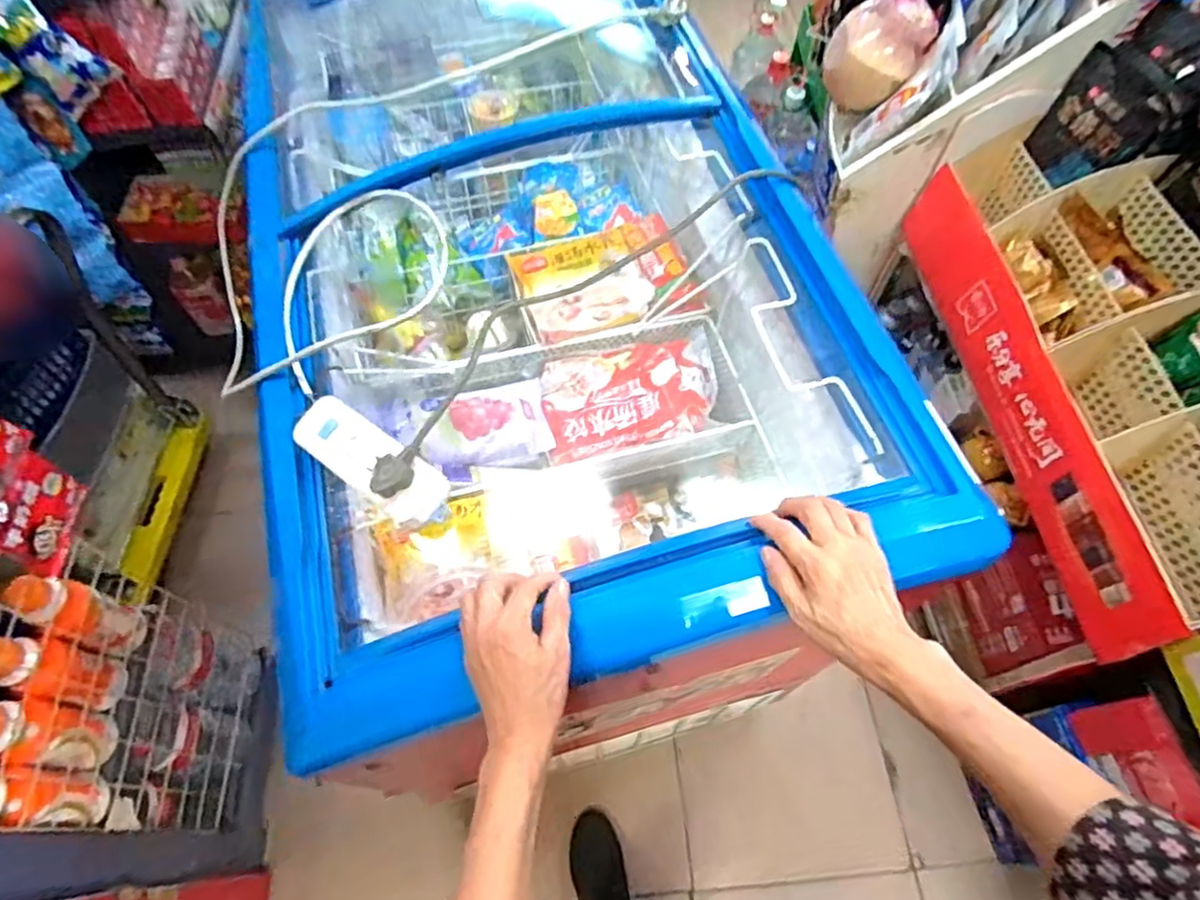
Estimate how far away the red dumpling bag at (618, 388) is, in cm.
84.7
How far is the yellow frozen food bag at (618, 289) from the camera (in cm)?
90.7
